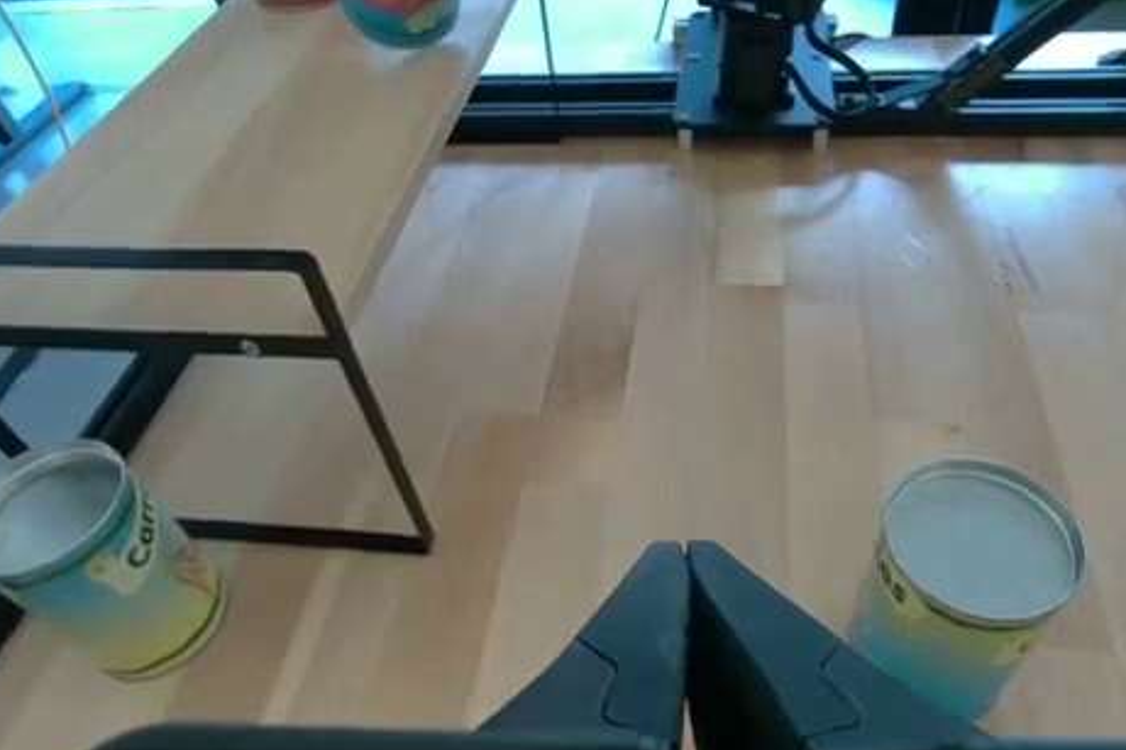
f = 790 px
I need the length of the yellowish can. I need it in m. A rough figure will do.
0.11 m
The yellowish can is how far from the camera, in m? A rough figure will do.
0.31 m
